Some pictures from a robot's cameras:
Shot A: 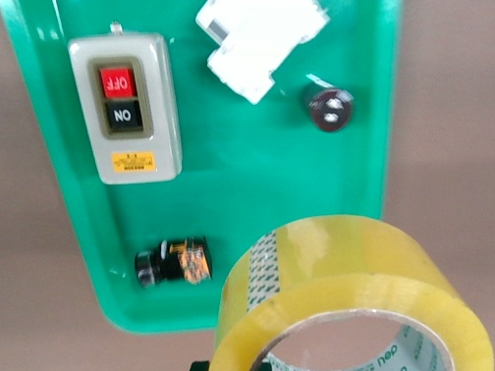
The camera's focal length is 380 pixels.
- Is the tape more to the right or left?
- right
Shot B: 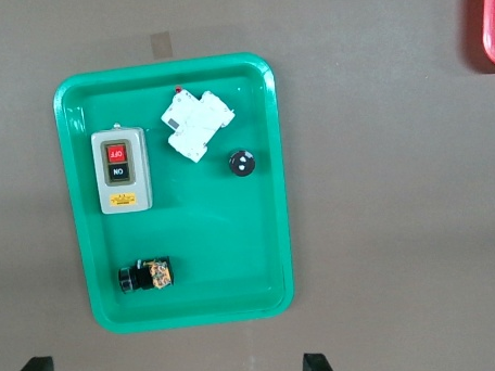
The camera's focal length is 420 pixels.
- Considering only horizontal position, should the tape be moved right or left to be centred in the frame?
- right
